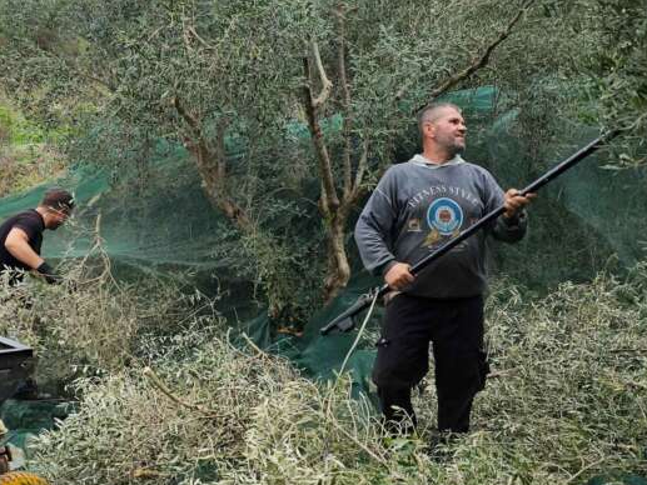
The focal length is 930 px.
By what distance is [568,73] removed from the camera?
6259 millimetres

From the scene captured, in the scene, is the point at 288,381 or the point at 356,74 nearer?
the point at 288,381

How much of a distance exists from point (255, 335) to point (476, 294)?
10.4ft

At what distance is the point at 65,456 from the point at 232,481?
1.84 meters

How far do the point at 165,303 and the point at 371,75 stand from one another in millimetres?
2242

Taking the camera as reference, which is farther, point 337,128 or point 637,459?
point 337,128

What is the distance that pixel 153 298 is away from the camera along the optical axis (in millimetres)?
7036

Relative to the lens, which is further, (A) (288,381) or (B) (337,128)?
(B) (337,128)

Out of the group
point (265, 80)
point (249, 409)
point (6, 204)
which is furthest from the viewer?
point (6, 204)

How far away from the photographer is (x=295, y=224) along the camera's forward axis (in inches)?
301

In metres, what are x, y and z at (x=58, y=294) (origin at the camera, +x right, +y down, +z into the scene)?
(-1.86, 0.36, 6.33)

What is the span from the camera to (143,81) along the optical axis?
6.22m

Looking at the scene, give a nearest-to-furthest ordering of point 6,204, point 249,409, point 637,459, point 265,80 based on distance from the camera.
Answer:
point 637,459
point 249,409
point 265,80
point 6,204

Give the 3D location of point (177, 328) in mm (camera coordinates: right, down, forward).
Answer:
(-1125, 658, 7028)

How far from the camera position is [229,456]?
13.2 ft

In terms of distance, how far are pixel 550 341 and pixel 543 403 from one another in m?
0.55

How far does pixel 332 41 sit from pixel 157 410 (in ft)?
11.7

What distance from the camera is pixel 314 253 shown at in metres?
7.45

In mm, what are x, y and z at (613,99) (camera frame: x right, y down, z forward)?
(823, -406, 2795)

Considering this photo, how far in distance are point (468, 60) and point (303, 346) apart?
240 centimetres

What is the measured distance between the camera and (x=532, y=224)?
279 inches

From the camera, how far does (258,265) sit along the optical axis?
7.06 m

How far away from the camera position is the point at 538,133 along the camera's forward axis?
7.26 meters
